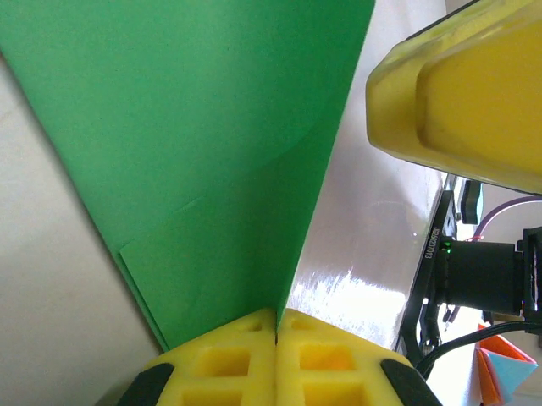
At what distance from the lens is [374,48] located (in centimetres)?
20.1

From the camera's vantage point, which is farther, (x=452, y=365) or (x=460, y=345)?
(x=452, y=365)

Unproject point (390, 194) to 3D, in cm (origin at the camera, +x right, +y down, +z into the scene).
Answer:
(8.2, -0.6, 22.8)

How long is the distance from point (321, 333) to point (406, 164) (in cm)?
21.3

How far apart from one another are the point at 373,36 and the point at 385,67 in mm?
148

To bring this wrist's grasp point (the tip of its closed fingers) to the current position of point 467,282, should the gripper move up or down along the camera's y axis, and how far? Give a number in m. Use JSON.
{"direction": "down", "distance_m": 0.034}

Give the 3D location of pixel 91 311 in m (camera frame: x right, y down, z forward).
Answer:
(-0.038, 0.023, 0.070)

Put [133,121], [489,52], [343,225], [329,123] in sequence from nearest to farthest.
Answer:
[489,52] < [133,121] < [329,123] < [343,225]

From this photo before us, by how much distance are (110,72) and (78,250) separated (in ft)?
0.130

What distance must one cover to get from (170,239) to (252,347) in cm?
3.3

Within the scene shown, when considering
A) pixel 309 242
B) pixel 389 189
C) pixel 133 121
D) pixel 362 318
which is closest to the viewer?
pixel 133 121

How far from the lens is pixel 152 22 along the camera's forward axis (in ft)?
0.263

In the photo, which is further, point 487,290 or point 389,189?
point 487,290

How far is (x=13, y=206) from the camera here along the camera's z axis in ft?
0.194

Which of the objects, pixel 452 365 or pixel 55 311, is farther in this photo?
pixel 452 365

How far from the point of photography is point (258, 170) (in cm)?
9.8

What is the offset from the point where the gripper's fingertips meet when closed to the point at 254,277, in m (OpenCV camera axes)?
(-0.006, -0.014, 0.001)

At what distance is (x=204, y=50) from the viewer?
0.296 ft

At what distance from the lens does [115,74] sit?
0.074 m

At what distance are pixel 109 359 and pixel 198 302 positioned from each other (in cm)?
2.3

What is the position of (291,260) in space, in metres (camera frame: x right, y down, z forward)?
(0.006, 0.017, 0.098)

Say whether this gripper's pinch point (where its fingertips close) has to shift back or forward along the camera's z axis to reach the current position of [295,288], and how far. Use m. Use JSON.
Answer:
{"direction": "forward", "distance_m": 0.039}

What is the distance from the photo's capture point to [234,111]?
3.76 inches

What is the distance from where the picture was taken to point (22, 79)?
0.060 metres

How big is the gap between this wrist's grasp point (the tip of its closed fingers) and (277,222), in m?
0.029

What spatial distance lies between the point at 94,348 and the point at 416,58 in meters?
0.091

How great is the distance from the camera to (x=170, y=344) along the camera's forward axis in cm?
8.3
